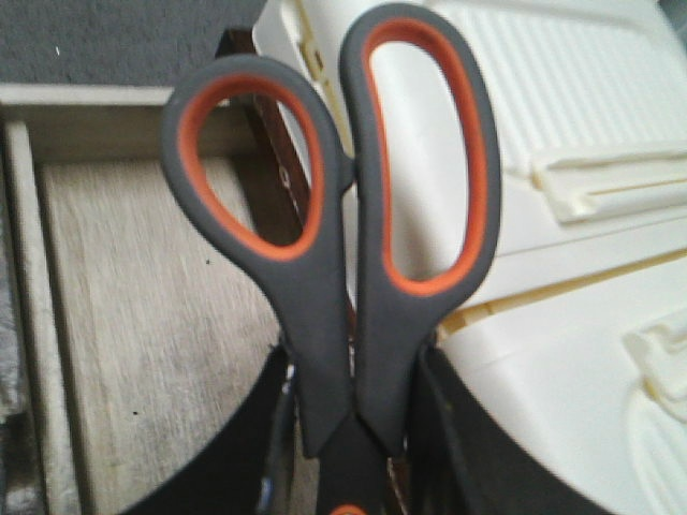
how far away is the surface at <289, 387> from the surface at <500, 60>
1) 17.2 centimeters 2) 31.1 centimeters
1
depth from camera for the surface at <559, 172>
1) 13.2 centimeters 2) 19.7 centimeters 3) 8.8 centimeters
2
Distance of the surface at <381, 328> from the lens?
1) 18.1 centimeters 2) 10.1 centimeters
2
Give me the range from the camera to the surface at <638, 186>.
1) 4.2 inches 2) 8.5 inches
2
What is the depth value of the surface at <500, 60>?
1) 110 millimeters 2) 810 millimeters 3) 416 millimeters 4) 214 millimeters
4
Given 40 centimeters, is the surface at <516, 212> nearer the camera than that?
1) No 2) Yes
2
